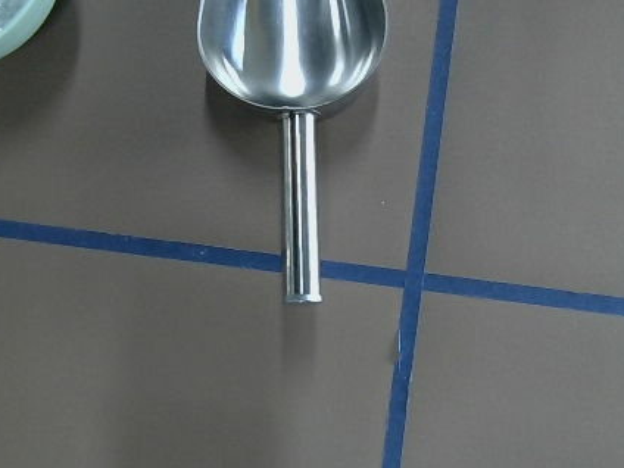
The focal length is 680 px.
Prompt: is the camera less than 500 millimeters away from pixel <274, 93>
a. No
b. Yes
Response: b

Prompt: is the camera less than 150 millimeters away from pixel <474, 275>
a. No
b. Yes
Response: a

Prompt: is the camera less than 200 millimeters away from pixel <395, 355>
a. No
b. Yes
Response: a

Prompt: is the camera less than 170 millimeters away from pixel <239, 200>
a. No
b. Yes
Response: a

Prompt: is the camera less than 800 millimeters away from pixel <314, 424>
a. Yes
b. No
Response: a

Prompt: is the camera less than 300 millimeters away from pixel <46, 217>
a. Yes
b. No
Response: b

